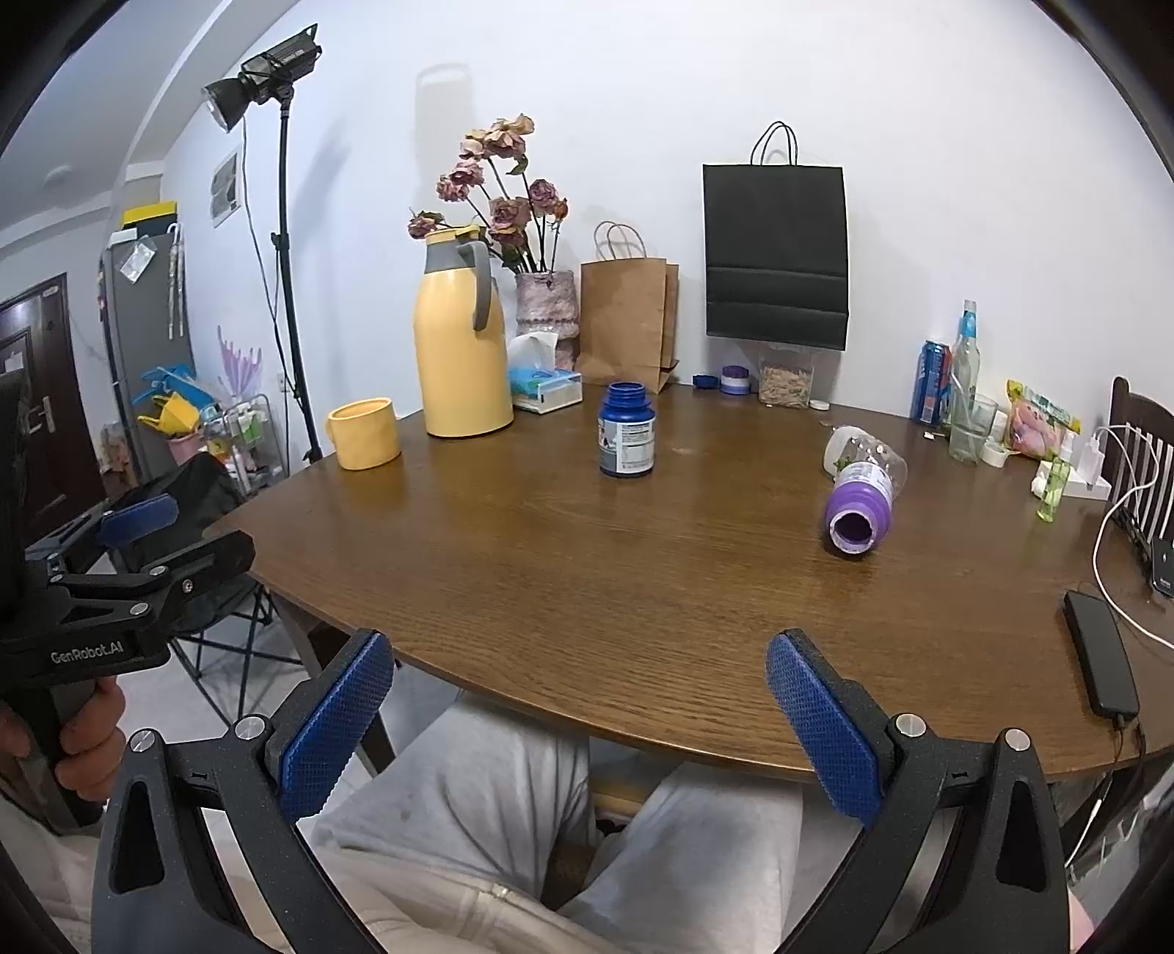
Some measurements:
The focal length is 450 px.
[INFO] the blue jar max extent (inches): 4.1
[INFO] the blue jar physical width (inches): 2.4
[INFO] Distance (the brown table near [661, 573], the yellow mug near [362, 434]) (inches): 16.8
